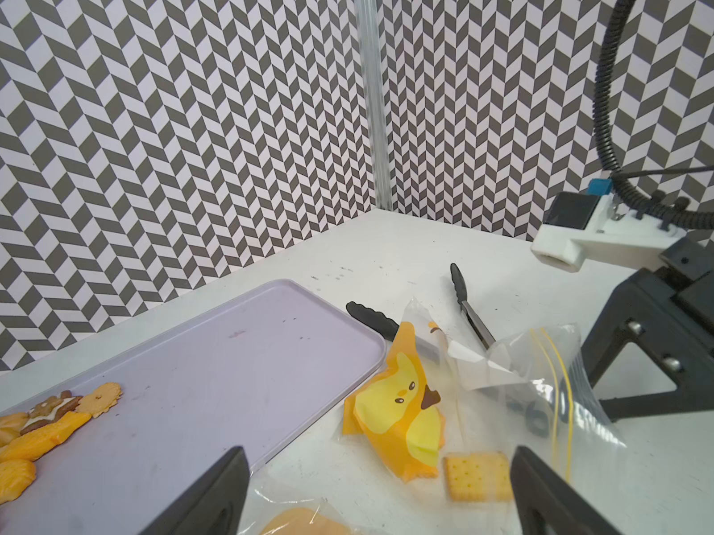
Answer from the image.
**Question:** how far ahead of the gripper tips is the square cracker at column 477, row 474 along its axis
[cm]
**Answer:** 7.8

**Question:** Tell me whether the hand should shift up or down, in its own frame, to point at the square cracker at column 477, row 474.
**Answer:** down

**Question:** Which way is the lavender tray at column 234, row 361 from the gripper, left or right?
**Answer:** left

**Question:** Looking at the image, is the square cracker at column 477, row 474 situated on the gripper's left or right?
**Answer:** right

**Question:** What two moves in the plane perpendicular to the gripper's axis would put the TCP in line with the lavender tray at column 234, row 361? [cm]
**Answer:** left by 15.2 / down by 15.3

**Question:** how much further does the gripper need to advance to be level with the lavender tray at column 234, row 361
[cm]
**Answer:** 22.0

